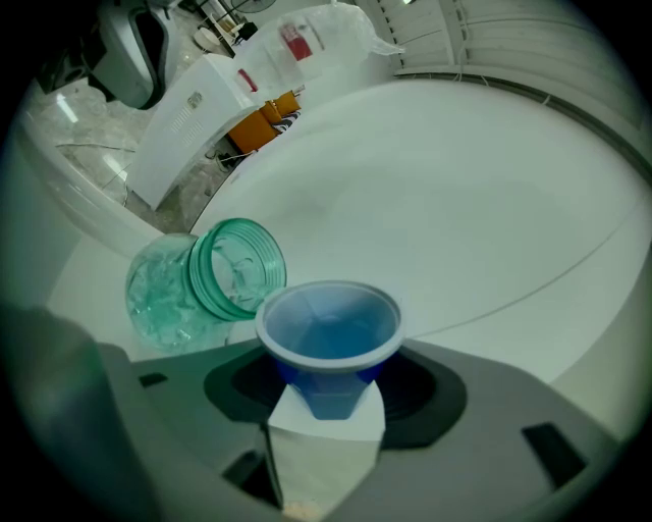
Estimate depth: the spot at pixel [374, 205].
Roughly 229 mm from the viewpoint.
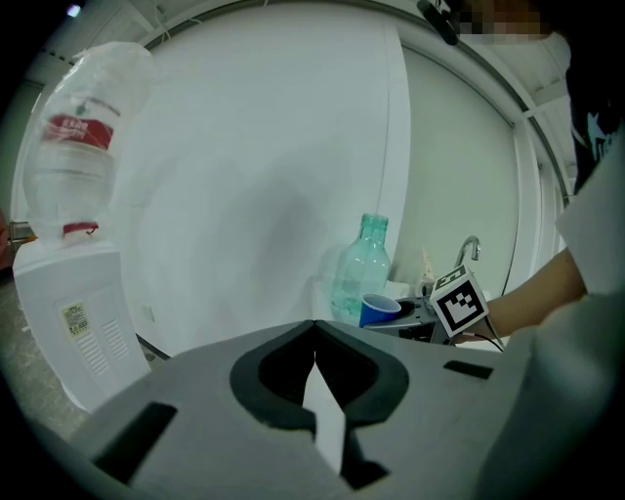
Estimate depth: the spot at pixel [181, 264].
Roughly 468 mm from the viewpoint.
